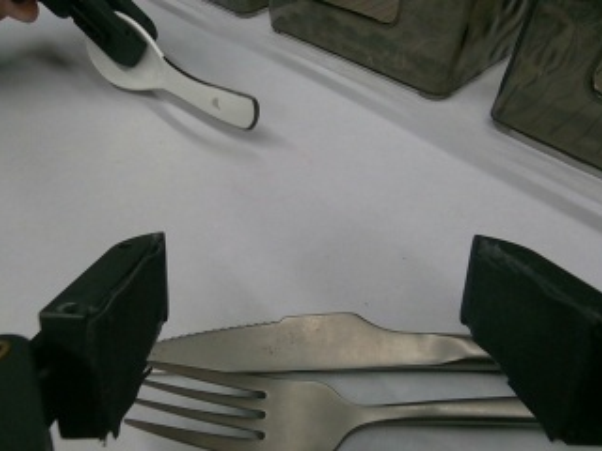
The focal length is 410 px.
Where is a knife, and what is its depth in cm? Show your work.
Position in the image: (332, 342)
Endpoints: (322, 315), (323, 369)
Apparent size = √((323 - 322)² + (369 - 315)²) = 54 px
Real size ≈ 1.9 cm
Distance = focal length · real size / apparent size = 410 · 1.9 / 54 = 14.4 cm
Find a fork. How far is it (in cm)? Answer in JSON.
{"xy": [285, 404], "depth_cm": 12.5}
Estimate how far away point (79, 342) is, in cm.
6.0
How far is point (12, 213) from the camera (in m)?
0.197
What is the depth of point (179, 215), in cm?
18.5
